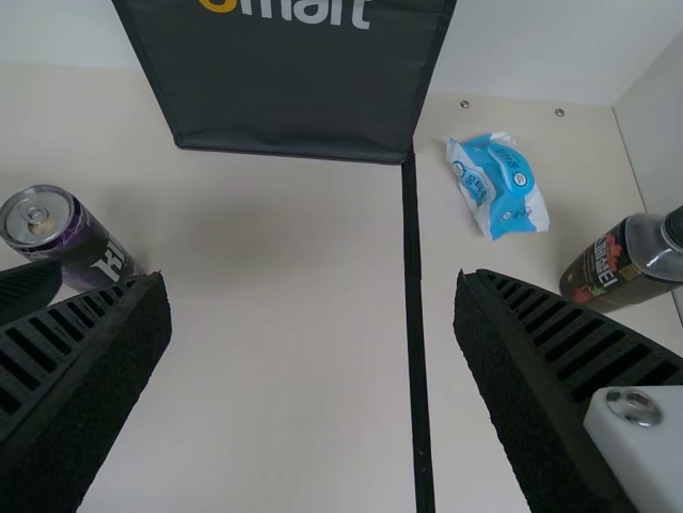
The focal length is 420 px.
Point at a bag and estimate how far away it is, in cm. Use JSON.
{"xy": [323, 79], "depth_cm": 42.8}
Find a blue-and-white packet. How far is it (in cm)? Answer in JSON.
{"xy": [498, 187], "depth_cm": 46.5}
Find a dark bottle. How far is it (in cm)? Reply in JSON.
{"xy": [632, 264], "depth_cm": 36.8}
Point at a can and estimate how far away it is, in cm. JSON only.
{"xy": [44, 219], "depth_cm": 30.9}
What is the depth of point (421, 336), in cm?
44.5
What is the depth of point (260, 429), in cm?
39.5
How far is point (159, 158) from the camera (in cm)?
51.6
